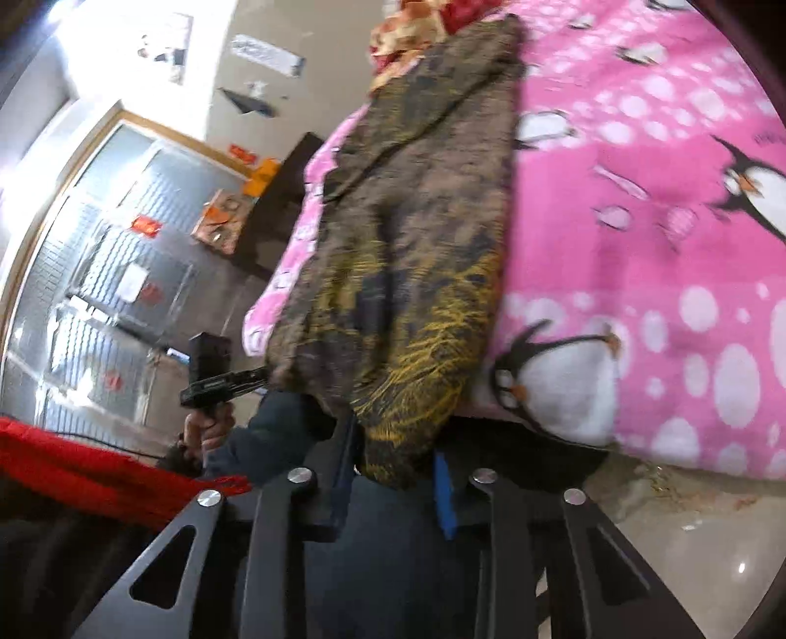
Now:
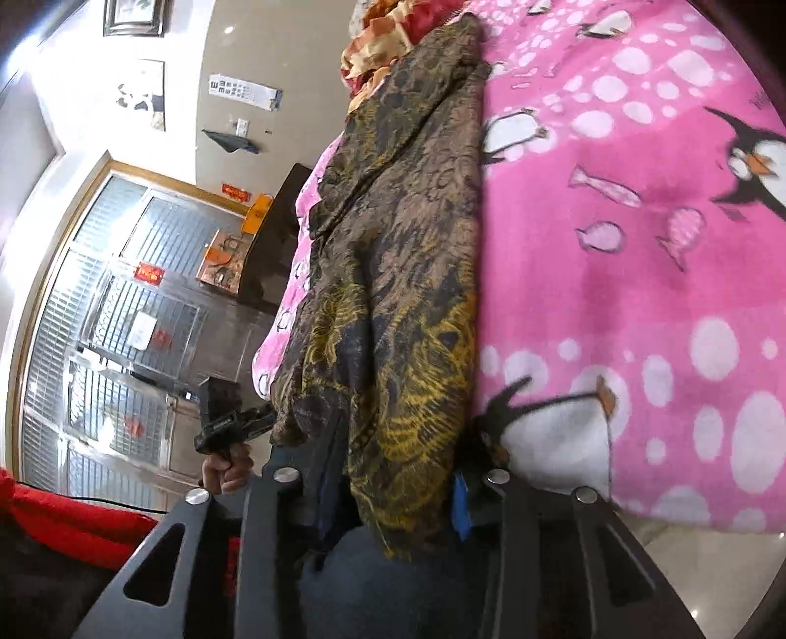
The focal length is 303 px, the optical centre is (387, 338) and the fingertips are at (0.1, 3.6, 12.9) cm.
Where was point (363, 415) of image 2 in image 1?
[377, 354]
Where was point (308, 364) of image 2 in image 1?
[320, 311]
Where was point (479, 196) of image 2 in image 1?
[511, 174]
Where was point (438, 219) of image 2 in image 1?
[468, 190]
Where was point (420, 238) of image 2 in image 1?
[448, 205]
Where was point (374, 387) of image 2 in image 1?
[390, 331]
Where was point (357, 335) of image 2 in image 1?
[378, 285]
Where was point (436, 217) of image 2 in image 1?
[467, 188]
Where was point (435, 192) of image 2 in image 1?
[466, 168]
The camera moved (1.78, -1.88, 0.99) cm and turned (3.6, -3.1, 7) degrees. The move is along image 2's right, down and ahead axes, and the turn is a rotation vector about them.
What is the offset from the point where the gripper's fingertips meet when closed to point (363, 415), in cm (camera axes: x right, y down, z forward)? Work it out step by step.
Same point in image 1: (377, 354)
Lens distortion: small
Corrected for the turn = (377, 354) rotated by (-3.6, 3.1, -7) degrees = (397, 373)
Shift in y = 373 - 415 = -42 px
Pixels from centre = 373 - 338 = 35 px
Depth = (focal length * move down - pixels from centre * move ahead) / shift = (303 * (-1.88) - 35 * 0.99) / (-42) = (-569.64 - 34.65) / (-42) = -604.29 / (-42) = 14.4 cm
Right of the camera = (x - centre x) * depth / focal length = (363 - 387) * 14.4 / 303 = -1.1 cm
Down from the camera = (y - centre y) * depth / focal length = (415 - 338) * 14.4 / 303 = 3.7 cm
From the fingertips = (right, down, depth) - fingertips = (-1.1, 3.7, 14.4) - (0.1, 3.6, 12.9) = (-1.2, 0.1, 1.5) cm
If I closed now, would that point be between the fingertips? maybe
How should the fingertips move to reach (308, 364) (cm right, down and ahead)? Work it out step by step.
Same point in image 1: (320, 311)
Lens distortion: small
Corrected for the turn = (320, 311) rotated by (-3.6, 3.1, -7) degrees = (336, 337)
Shift in x = 336 - 308 = 28 px
Pixels from centre = 336 - 387 = -51 px
Depth = (focal length * move right - pixels from centre * move ahead) / shift = (303 * 1.78 - (-51) * 0.99) / 28 = (539.34 - (-50.49)) / 28 = 589.83 / 28 = 21.1 cm
Right of the camera: about -5.7 cm
Down from the camera: about 1.9 cm
From the fingertips = (right, down, depth) - fingertips = (-5.7, 1.9, 21.1) - (0.1, 3.6, 12.9) = (-5.8, -1.7, 8.2) cm
If I closed now, would that point be between the fingertips? no
